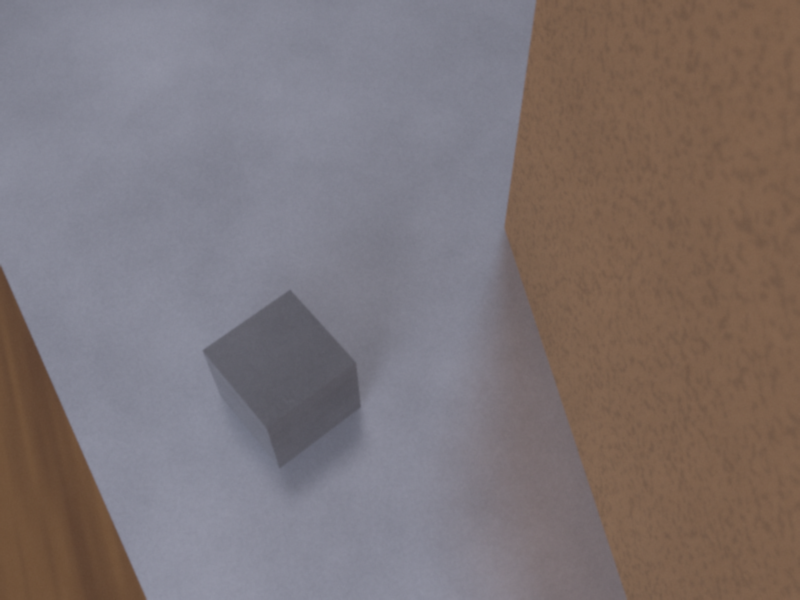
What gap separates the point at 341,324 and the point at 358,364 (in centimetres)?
1.2

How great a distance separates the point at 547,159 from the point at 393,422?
7.4cm

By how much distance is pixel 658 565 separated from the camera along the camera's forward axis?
194 mm

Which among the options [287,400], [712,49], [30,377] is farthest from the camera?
[30,377]

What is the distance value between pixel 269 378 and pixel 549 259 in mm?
69

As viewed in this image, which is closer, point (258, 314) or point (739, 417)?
point (739, 417)

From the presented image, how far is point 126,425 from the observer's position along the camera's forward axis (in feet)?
0.798

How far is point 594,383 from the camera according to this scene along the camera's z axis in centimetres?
21.3

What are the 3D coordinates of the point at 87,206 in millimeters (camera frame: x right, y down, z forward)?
(-85, -26, 276)

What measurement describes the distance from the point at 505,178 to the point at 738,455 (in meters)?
0.146

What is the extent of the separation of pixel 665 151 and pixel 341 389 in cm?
10.4

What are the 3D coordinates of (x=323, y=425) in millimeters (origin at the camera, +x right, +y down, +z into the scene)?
(-18, 30, 237)

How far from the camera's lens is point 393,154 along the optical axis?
28.3cm

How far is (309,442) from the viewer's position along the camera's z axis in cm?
23.8

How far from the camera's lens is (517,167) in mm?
243

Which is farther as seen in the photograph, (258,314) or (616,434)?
(258,314)

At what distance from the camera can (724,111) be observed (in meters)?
0.129

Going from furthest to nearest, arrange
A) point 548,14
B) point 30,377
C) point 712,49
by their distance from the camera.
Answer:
point 30,377 > point 548,14 > point 712,49

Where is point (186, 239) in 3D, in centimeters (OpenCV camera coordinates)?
(-5.7, -1.6, 27.0)

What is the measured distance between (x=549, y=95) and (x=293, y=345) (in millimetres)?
78

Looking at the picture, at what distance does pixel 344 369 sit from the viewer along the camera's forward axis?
223mm

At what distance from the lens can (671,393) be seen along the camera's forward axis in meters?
0.168

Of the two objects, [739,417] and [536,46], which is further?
[536,46]
